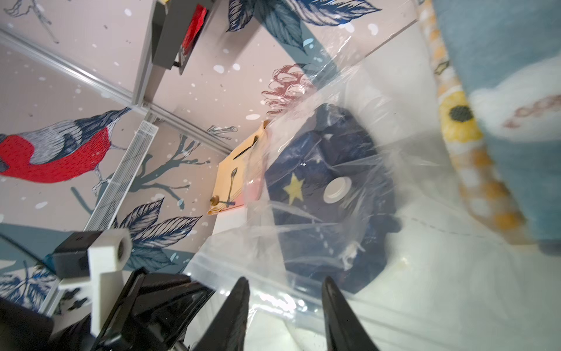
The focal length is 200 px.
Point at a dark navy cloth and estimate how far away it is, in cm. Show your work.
Pixel: (330, 150)
Endpoints: (313, 114), (354, 292)
Size in the image = √((354 - 313)² + (292 - 114)²) = 183 px
Actual size ≈ 33.5 cm
Depth = focal length · actual size / size in the image = 200 · 33.5 / 183 = 36.6 cm
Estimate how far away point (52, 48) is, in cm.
62.4
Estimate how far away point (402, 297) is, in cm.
25.6
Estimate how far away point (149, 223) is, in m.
0.723
